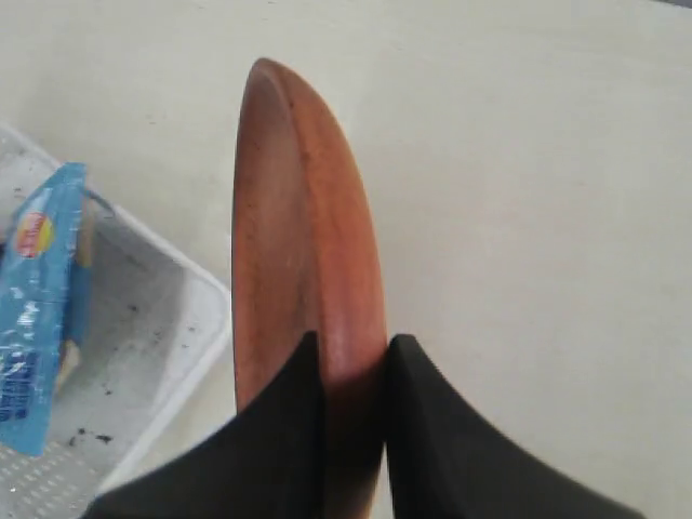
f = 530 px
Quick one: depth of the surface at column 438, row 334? 34 centimetres
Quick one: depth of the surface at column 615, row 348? 34 centimetres
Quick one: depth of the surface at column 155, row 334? 34 centimetres
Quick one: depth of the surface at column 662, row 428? 33 centimetres
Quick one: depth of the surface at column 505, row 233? 35 centimetres
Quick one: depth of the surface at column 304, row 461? 7 centimetres
